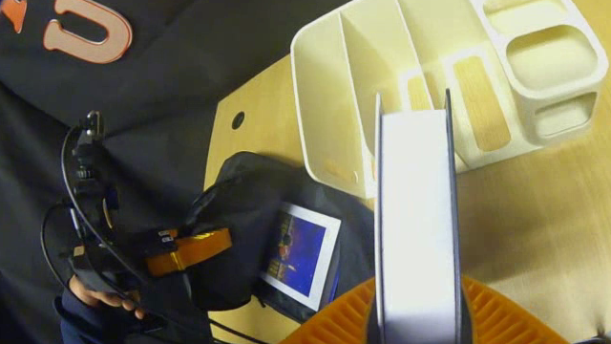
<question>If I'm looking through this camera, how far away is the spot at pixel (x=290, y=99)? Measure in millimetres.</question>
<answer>692 mm.</answer>
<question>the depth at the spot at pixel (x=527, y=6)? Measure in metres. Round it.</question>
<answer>0.22 m.</answer>
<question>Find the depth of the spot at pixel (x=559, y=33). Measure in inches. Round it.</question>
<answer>8 in.</answer>
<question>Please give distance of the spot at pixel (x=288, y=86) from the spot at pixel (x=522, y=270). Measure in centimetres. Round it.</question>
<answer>64 cm.</answer>
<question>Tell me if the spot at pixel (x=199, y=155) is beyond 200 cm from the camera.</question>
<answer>No.</answer>
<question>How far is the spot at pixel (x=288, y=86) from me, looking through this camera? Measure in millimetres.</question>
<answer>719 mm.</answer>
